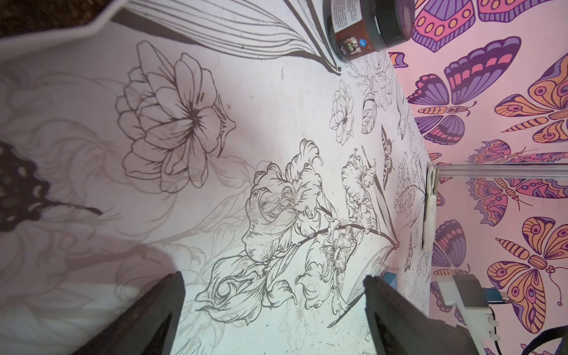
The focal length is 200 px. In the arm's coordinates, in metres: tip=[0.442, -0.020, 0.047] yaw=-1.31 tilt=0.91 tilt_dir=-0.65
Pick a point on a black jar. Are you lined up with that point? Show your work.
Black jar: pixel (367, 26)
Where the gripper would land if lowered vertically: (236, 265)
Gap right in the image ≈ 0.101 m
Gap up in the image ≈ 0.170 m
Image right, in the arm's axes = (cos(yaw), sin(yaw)) = (cos(-1.31), sin(-1.31)) = (0.258, -0.966)
Image up, in the arm's axes = (-sin(yaw), cos(yaw)) = (0.966, 0.258)
Move = gap right × image right + gap up × image up = 0.101 × (0.258, -0.966) + 0.170 × (0.966, 0.258) = (0.190, -0.054) m
Target = tip + move = (0.442, -0.020) + (0.190, -0.054) = (0.632, -0.074) m
Distance to move = √(0.190² + (-0.054)²) = 0.198 m
Lined up (within 0.02 m)? 0.198 ≥ 0.02, so no
